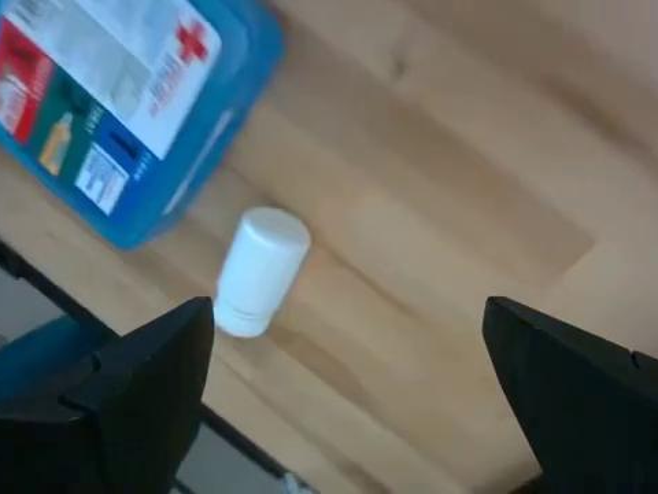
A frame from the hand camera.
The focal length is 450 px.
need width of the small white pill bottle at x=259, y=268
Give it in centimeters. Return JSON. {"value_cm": 4.0}
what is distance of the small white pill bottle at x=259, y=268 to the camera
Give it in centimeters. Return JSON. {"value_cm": 23.3}
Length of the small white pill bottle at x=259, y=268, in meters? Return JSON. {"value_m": 0.077}
